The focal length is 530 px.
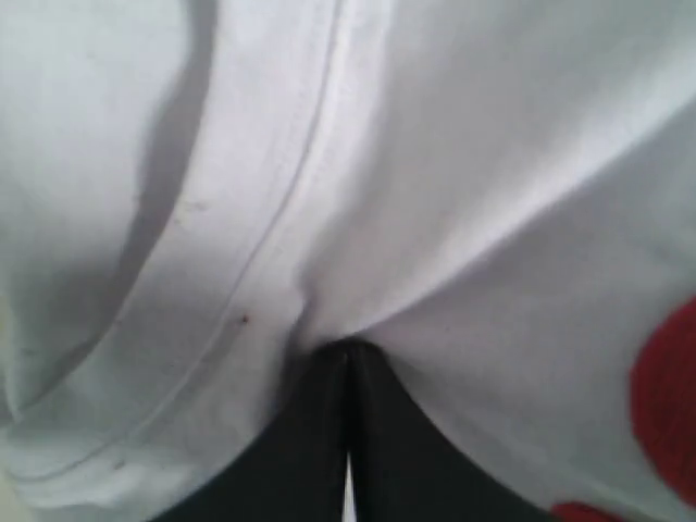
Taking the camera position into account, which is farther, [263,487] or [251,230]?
[251,230]

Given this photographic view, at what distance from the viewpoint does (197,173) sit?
0.341ft

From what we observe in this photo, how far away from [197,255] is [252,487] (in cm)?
5.6

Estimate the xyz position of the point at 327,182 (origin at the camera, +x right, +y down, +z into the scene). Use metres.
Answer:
(-0.004, -0.011, 0.103)

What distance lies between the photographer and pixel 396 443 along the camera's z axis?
77 mm

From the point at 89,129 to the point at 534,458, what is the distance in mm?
111

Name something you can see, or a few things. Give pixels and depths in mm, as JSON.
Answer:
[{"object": "white T-shirt", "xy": [436, 164], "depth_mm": 99}]

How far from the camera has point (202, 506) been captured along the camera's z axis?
61 mm

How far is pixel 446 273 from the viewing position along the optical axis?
104 millimetres

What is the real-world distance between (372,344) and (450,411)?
0.022 metres

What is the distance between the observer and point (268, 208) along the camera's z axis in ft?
0.344

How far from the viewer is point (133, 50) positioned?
98 millimetres

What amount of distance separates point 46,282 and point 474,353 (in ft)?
0.298

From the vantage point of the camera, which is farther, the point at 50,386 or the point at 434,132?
the point at 50,386

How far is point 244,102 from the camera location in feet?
0.326

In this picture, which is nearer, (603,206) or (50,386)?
(603,206)

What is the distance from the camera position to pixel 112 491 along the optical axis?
0.130 meters

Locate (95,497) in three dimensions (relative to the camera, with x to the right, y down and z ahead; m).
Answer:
(-0.061, 0.063, 0.131)
